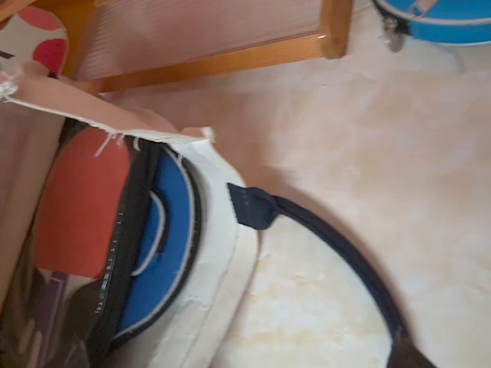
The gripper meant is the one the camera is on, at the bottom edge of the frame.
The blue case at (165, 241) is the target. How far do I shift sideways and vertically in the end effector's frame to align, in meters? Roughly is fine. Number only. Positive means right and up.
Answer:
[-0.07, -0.12]
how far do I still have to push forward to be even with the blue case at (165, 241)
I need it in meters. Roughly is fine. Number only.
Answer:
0.20
